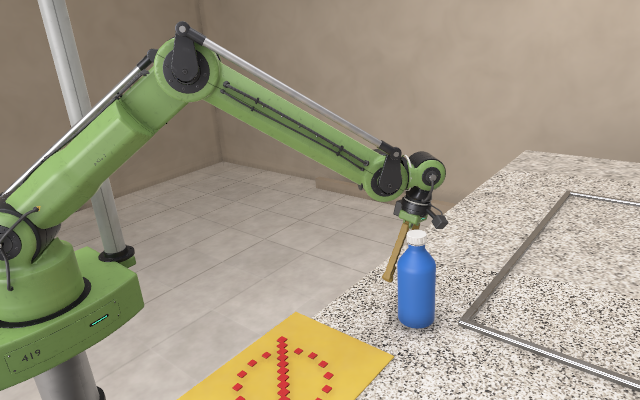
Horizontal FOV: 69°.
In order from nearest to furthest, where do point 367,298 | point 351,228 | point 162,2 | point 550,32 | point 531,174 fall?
1. point 367,298
2. point 531,174
3. point 550,32
4. point 351,228
5. point 162,2

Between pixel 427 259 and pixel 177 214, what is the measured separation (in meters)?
3.571

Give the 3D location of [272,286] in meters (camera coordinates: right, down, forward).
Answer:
(-0.305, 0.556, 2.968)

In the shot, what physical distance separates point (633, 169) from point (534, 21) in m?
1.569

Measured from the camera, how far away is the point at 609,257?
1.266m

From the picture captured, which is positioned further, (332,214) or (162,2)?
(162,2)

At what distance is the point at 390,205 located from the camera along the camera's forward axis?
4060 millimetres

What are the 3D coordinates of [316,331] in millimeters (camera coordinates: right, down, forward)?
(-8, 300, 1053)

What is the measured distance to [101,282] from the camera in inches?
42.78

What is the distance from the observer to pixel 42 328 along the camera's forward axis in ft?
3.069

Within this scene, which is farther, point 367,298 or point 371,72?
point 371,72

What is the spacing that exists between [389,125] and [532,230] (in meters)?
2.675

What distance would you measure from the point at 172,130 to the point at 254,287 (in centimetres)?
279.0

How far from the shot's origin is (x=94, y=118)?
2.972 ft

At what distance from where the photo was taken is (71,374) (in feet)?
3.589

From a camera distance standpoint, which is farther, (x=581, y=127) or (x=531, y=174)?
(x=581, y=127)

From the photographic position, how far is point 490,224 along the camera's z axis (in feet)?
4.942

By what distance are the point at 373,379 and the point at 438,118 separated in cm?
308.7

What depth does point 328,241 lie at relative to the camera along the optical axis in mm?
3501

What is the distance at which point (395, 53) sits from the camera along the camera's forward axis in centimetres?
375.2

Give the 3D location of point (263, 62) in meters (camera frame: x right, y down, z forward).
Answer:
(-0.579, -1.408, 4.731)

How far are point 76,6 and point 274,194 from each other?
2.441 metres

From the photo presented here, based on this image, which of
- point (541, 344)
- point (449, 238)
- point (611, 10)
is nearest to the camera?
point (541, 344)
